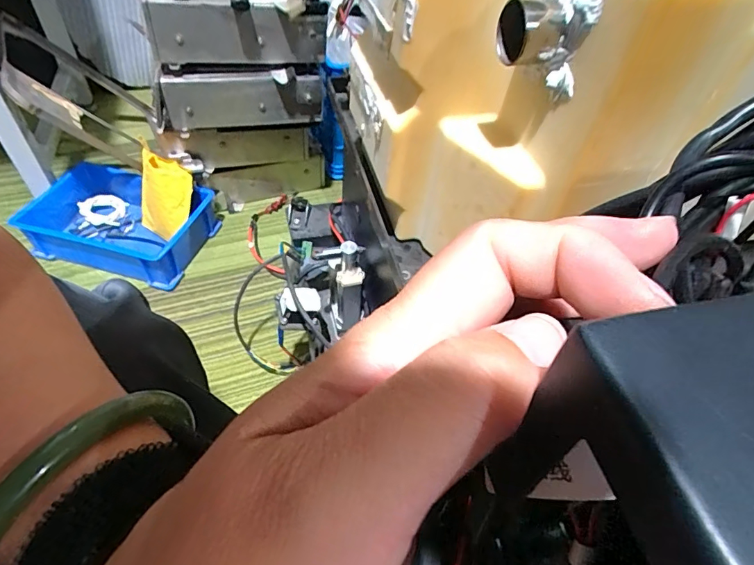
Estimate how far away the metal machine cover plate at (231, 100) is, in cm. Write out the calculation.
Opposite edges: (163, 101), (323, 93)
Physical span: about 26.4 cm
Span in pixels = sqrt((323 - 163)^2 + (101 - 93)^2) = 160 px
Focal length: about 460 px
Distance from the camera = focal length * physical span / span in pixels = 460 * 26.4 / 160 = 75.9 cm
